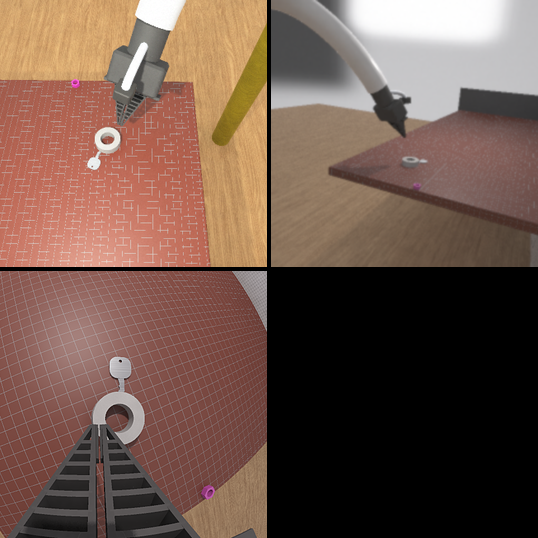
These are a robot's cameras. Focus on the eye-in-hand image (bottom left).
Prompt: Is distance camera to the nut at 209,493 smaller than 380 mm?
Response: yes

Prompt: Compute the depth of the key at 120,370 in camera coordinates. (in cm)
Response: It's roughly 21.2 cm from the lens.

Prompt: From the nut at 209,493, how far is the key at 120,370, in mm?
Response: Looks like 232 mm.

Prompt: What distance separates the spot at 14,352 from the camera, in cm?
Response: About 17.5 cm from the camera.

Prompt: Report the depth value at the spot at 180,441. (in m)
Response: Estimated at 0.235 m.

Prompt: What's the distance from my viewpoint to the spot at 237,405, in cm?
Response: It's roughly 27.9 cm from the lens.

